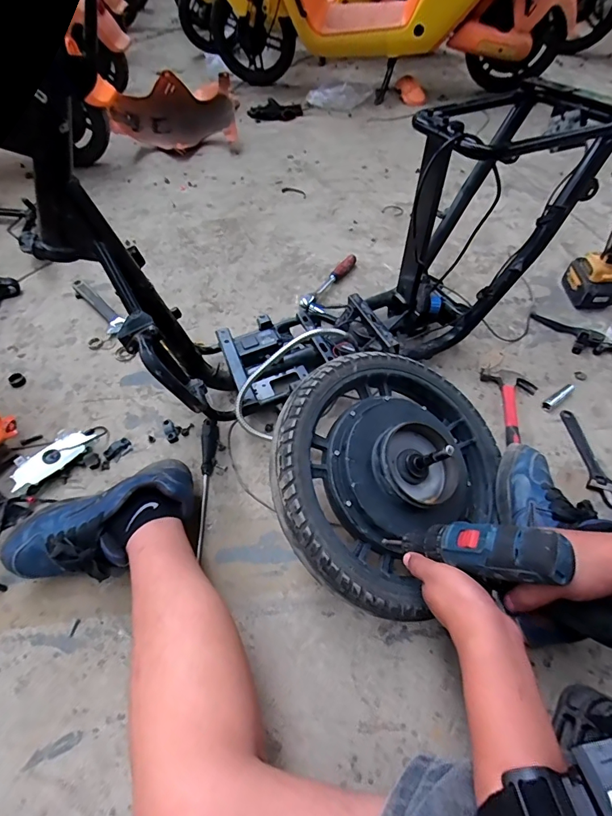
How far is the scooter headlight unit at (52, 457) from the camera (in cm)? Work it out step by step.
Endpoints: (11, 490), (106, 428)
Actual size ≈ 20.6 cm
Size in pixels = √((106 - 11)² + (490 - 428)²) = 113 px
Focal length ≈ 410 px
Depth = focal length · actual size / size in pixels = 410 · 20.6 / 113 = 74.7 cm
